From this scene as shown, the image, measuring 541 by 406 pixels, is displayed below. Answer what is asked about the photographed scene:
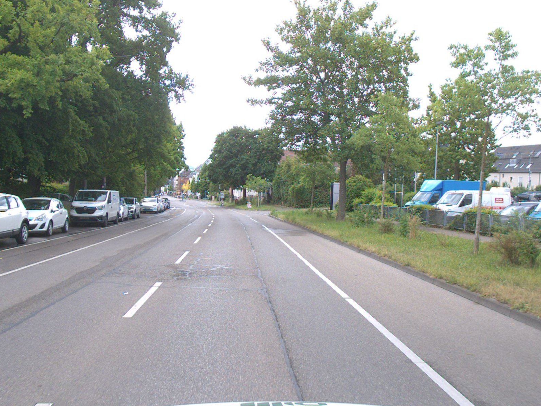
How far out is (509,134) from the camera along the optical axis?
1433 cm

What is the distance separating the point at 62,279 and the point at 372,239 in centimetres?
1143

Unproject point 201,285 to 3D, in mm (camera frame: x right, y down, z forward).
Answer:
(-1259, 1442, 9951)

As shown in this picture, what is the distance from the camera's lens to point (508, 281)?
949cm

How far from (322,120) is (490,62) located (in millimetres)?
15789

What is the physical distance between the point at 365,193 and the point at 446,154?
7.68 metres

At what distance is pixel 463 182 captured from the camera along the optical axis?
42.7 m

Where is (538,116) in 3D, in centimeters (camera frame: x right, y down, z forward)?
(660, -204, 1364)

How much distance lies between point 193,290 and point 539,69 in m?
9.92

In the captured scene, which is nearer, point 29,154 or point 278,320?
point 278,320

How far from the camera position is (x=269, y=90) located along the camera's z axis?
3006 centimetres

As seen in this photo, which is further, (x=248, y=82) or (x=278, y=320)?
(x=248, y=82)

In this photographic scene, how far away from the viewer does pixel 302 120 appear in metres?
28.9

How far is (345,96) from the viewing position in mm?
28584

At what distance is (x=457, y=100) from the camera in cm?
1360

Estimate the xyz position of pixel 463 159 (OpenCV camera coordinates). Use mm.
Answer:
(16695, -3623, 47690)

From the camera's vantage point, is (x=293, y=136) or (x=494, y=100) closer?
(x=494, y=100)

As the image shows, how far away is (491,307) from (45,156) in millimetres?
27381

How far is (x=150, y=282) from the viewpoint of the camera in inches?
403

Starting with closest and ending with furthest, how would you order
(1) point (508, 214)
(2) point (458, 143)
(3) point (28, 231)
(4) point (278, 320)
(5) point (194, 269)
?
(4) point (278, 320) < (5) point (194, 269) < (3) point (28, 231) < (1) point (508, 214) < (2) point (458, 143)

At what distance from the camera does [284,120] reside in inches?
1324

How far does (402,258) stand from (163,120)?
33377 mm

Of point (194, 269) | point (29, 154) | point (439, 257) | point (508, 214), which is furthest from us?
point (29, 154)
